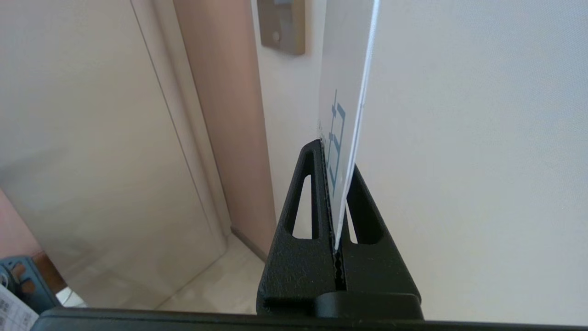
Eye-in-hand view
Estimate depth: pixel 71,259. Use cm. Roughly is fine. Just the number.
70

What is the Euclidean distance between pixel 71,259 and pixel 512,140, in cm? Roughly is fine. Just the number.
88

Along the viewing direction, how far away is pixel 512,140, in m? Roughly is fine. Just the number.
0.28

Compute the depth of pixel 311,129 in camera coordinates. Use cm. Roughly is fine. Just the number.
49

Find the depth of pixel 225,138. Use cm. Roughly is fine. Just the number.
74

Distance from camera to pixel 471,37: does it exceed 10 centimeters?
yes

